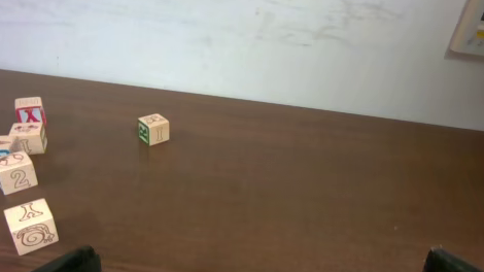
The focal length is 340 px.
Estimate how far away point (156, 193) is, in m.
0.368
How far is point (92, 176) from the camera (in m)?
0.376
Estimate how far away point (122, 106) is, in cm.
53.6
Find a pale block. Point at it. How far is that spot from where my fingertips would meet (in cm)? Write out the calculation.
Where the fingertips would meet: pixel (258, 264), depth ~ 9.5 cm
Pale block: pixel (30, 219), depth ~ 27.4 cm
Forward = object depth - fingertip depth = 27.4 - 9.5 = 17.9 cm
Right of the fingertips ~ -18.9 cm
Down from the fingertips ~ 3.0 cm
Distance = sqrt(forward**2 + right**2 + down**2) = sqrt(17.9**2 + (-18.9)**2 + 3.0**2) = 26.2 cm
